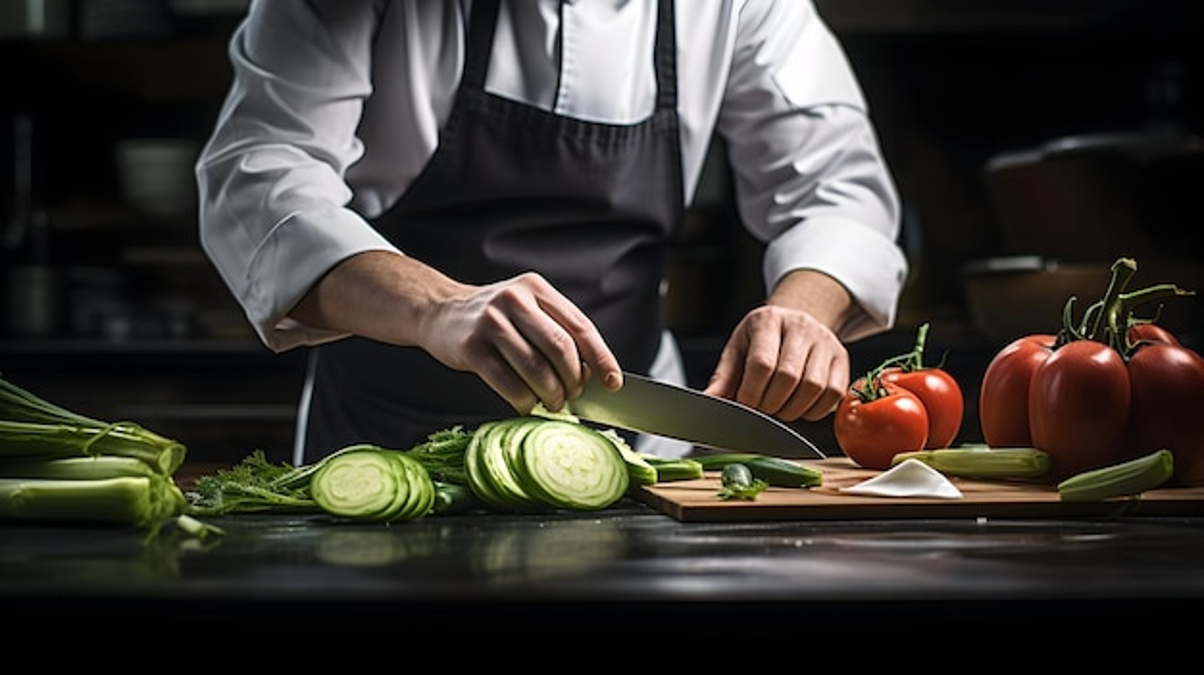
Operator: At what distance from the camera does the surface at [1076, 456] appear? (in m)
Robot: About 1.46 m
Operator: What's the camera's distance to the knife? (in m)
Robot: About 1.51 m
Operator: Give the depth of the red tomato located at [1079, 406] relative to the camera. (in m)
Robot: About 1.45 m
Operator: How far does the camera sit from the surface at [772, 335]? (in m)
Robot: About 1.58 m
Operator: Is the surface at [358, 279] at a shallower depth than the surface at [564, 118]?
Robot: Yes
